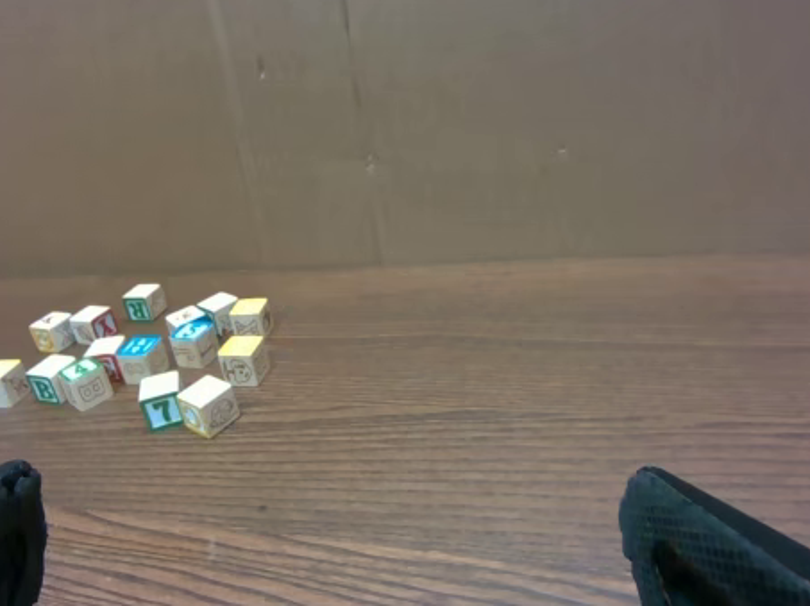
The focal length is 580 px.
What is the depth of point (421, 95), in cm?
56.8
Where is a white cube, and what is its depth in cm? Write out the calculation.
Location: (210, 406)
Opposite edges: (184, 423), (233, 390)
Size in pixels = √((233 − 184)² + (423 − 390)²) = 59 px
Actual size ≈ 4.2 cm
Depth = focal length × actual size / size in pixels = 580 × 4.2 / 59 = 41.3 cm
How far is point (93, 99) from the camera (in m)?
0.69
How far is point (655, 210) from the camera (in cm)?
55.1
